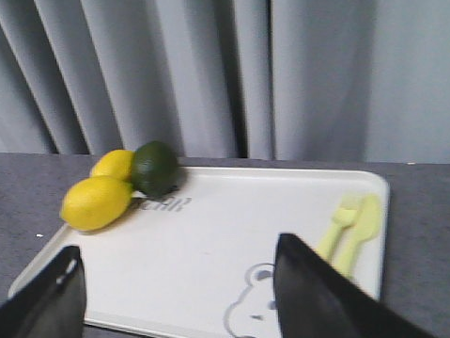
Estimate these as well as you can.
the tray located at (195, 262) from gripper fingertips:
39.7 cm
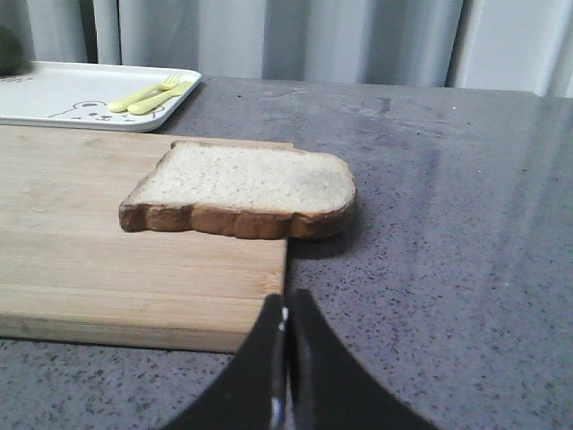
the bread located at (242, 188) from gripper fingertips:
17.1 cm
